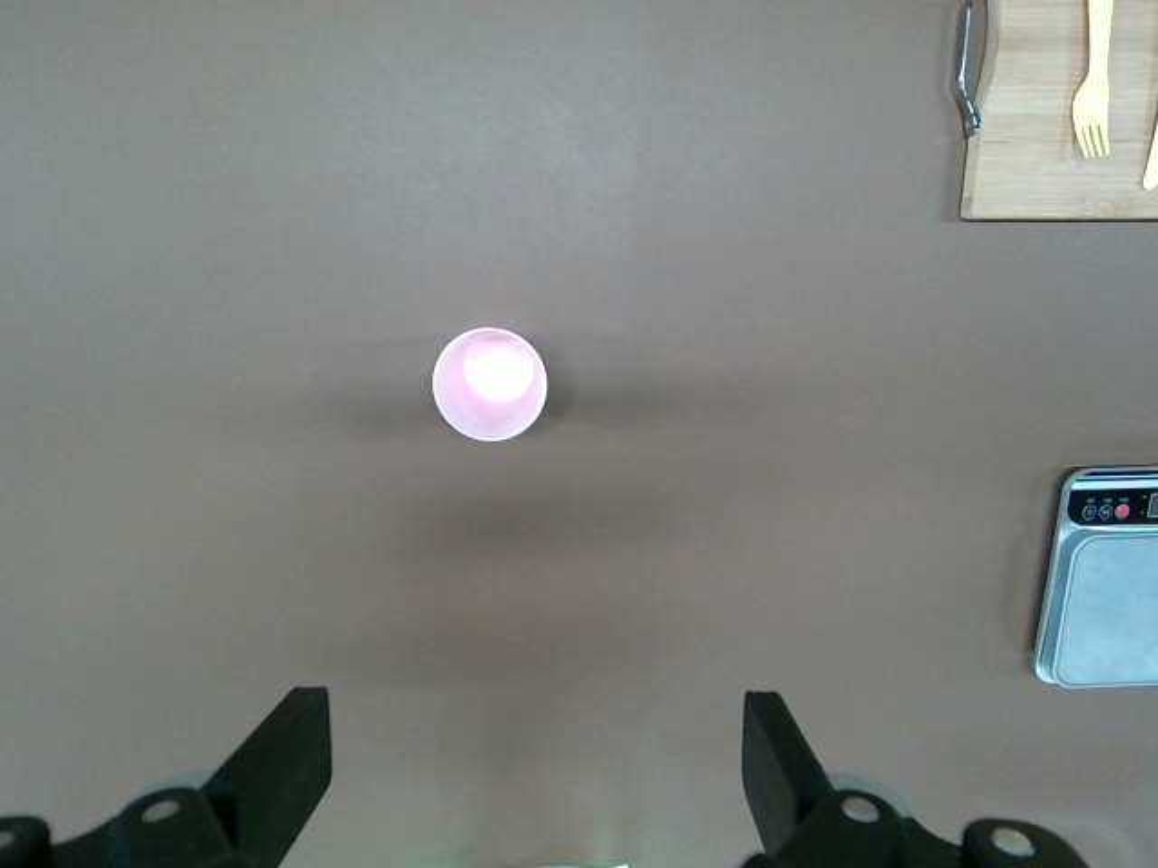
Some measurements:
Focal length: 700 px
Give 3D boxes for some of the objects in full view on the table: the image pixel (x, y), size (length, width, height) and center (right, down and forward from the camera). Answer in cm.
1. pink cup: [489, 384], [7.7, 7.3, 5.8], [-6.4, -3.9, 52.2] cm

